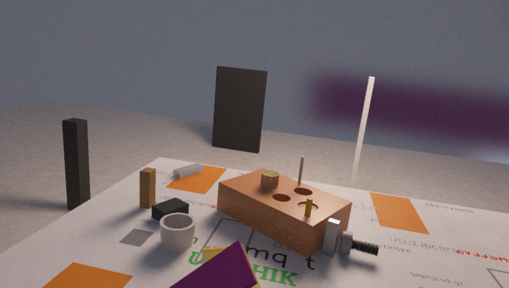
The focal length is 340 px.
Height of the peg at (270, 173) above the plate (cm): 2.2
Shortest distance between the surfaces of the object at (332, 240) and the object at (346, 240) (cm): 0.4
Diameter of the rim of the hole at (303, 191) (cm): 3.0
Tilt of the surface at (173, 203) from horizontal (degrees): 0
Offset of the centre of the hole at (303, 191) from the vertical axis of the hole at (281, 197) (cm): 4.9
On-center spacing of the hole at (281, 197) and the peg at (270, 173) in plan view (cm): 4.5
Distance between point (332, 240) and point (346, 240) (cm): 2.0
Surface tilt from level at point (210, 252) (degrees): 0
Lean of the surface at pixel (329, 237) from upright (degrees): 0
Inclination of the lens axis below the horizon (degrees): 16
